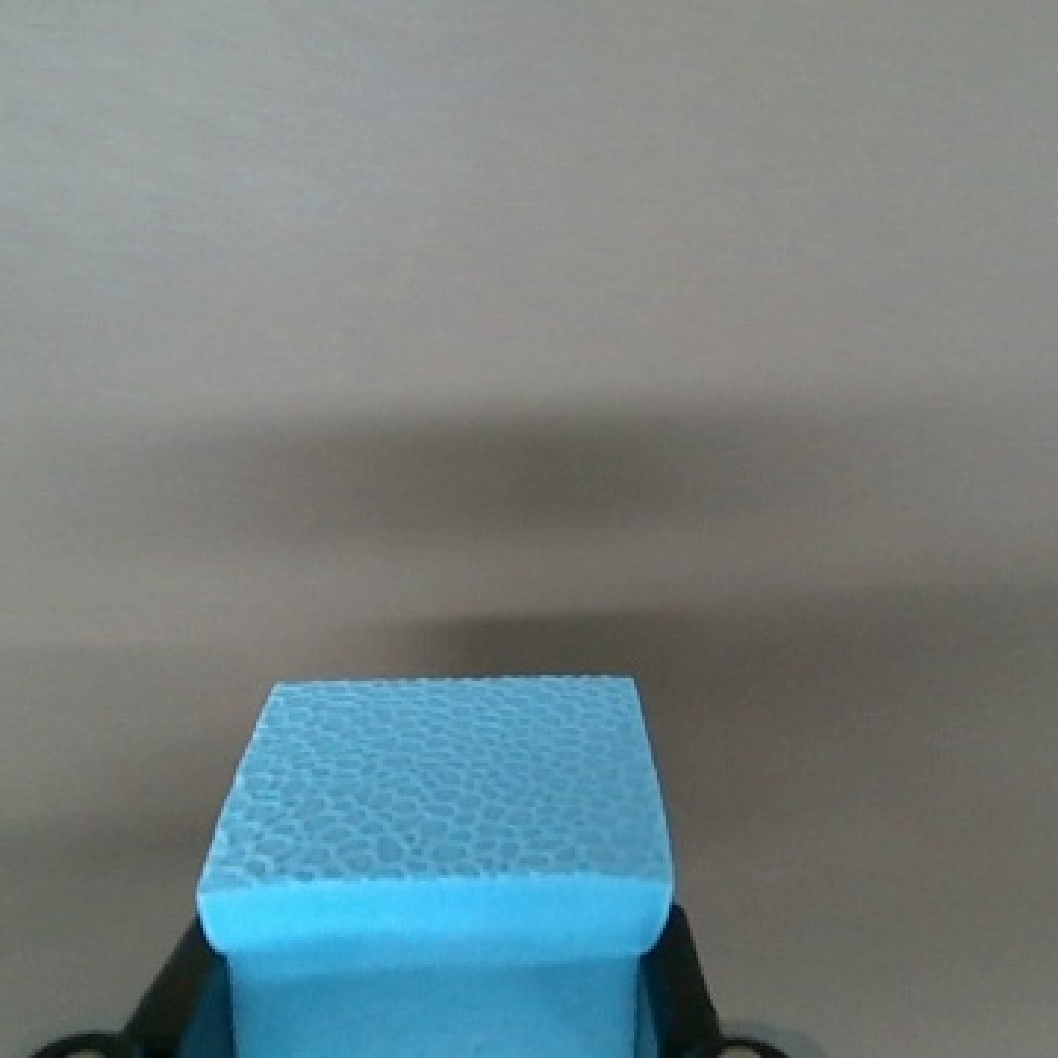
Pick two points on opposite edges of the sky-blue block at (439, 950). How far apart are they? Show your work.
Real span ≈ 5.1 cm
Edges: (222, 950), (643, 950)
Span in pixels = 643 − 222 = 421 px
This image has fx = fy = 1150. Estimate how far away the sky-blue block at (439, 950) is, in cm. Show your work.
Depth = focal length × real span / span in pixels = 1150 × 5.1 / 421 = 13.9 cm
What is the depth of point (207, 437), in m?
0.267
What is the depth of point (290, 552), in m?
0.276
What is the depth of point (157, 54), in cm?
24.7
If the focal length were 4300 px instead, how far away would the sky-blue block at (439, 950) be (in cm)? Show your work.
Depth = focal length × real span / span in pixels = 4300 × 5.1 / 421 = 52.1 cm
